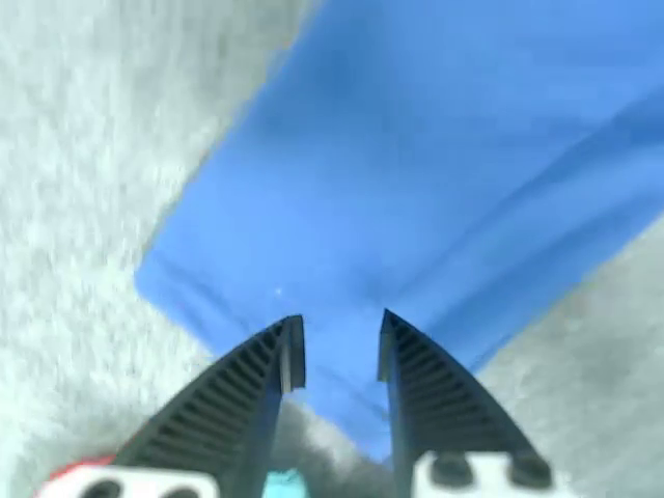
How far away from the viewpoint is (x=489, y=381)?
0.693 ft

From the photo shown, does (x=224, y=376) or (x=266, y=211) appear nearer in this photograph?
(x=224, y=376)

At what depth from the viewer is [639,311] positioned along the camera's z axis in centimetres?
19.5

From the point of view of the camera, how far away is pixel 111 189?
0.672 feet

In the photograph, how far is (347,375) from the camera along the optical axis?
8.57 inches

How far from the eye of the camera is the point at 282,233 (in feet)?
0.662

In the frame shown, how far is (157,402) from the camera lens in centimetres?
23.5

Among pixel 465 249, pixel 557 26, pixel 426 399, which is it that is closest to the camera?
pixel 426 399

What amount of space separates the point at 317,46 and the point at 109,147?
0.098m

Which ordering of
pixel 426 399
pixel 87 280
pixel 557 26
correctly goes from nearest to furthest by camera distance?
pixel 426 399 < pixel 557 26 < pixel 87 280

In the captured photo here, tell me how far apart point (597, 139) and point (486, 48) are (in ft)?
0.178

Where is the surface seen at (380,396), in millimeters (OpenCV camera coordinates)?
(23, 69, 219)

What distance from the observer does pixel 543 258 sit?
192mm

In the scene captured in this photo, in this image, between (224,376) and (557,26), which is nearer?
(224,376)

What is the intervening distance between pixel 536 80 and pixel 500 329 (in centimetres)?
10.1

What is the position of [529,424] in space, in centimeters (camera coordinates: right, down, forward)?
(9.1, 8.0, 21.5)

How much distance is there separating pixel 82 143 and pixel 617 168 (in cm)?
21.6

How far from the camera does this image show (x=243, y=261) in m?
0.208

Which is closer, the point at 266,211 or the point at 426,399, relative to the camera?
the point at 426,399

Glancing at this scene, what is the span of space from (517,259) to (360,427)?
10.8 centimetres

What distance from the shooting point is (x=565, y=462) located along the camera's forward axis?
0.217 metres

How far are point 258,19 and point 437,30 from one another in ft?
0.218

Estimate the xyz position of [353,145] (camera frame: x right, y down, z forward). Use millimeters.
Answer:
(9, -41, 186)
